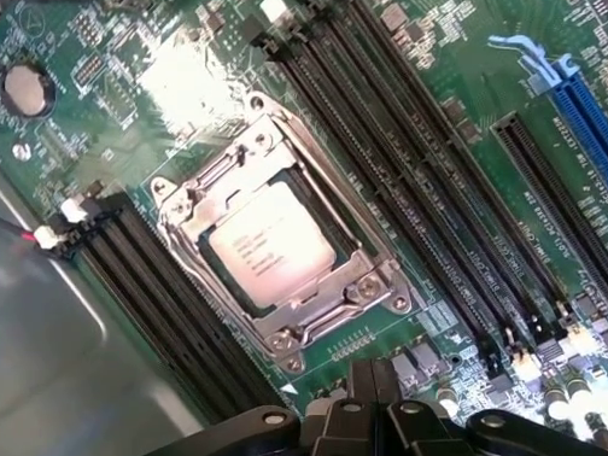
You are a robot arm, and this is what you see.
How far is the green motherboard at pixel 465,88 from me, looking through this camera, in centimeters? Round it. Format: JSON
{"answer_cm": 16}
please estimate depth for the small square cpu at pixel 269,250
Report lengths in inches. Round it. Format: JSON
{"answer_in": 7}
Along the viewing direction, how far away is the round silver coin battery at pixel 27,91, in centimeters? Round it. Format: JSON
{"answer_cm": 21}
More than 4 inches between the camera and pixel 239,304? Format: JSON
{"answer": true}
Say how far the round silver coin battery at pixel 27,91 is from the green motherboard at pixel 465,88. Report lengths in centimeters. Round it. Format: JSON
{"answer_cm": 18}
